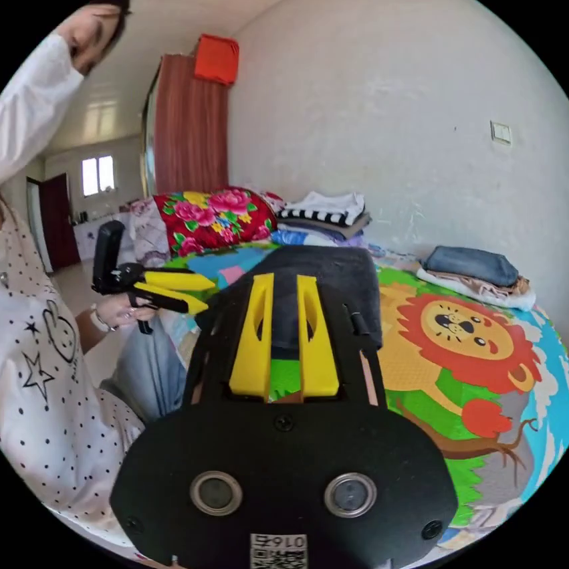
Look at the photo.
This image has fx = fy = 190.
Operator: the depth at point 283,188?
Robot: 121.0 cm
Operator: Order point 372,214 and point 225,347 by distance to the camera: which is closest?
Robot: point 225,347
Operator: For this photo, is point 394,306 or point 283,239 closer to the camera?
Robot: point 394,306
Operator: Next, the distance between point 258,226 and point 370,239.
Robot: 62.1 cm
